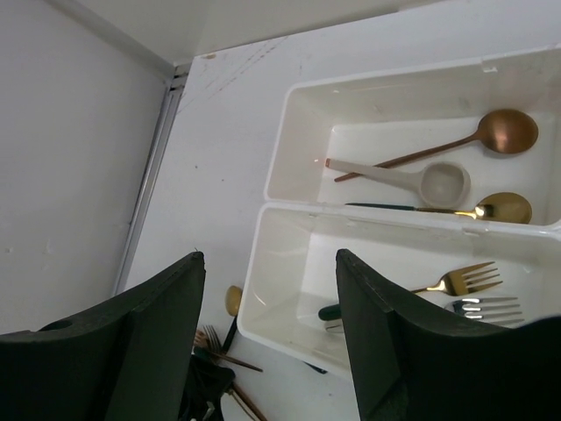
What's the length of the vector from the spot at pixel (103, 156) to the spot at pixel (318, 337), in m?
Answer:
~0.615 m
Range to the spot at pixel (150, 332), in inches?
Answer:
Somewhere near 3.5 in.
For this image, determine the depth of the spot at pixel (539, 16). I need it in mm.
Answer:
It's about 348 mm away.
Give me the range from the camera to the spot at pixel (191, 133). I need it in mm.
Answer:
The spot at pixel (191, 133) sits about 654 mm away.
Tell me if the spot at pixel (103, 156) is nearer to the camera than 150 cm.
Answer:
yes
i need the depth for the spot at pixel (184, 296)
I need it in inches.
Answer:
Approximately 4.6 in.
